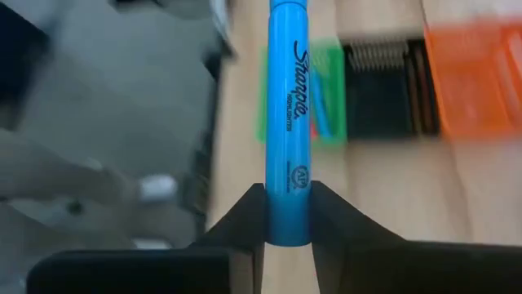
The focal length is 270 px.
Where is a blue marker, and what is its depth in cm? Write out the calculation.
Pixel: (287, 186)
Edges: (267, 123), (309, 123)
Apparent size = 309 − 267 = 42 px
Physical size ≈ 1.5 cm
Distance = focal length × physical size / apparent size = 270 × 1.5 / 42 = 9.6 cm
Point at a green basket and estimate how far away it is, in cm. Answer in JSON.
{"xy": [327, 54], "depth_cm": 39.3}
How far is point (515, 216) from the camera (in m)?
0.309
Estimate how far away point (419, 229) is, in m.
0.326
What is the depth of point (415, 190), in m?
0.342
